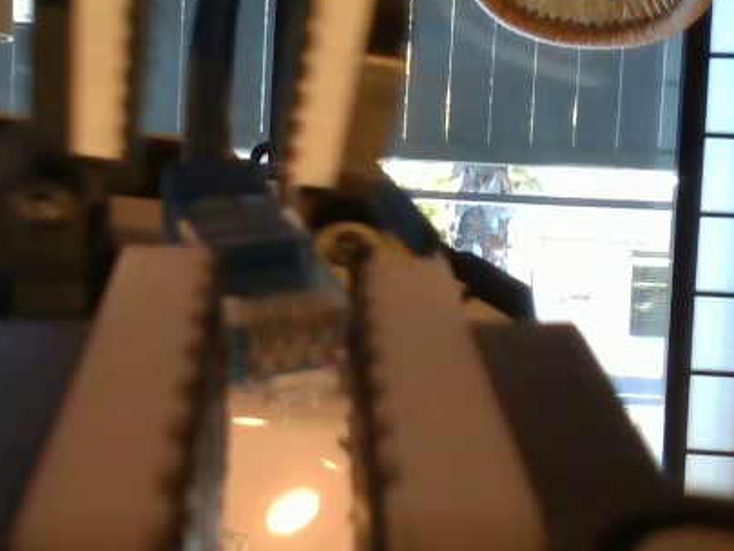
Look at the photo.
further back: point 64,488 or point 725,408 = point 725,408
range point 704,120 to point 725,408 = 57 cm
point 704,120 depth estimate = 213 cm
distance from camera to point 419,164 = 268 cm
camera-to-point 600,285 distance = 258 cm
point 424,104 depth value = 265 cm
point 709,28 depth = 208 cm
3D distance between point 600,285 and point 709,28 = 70 cm
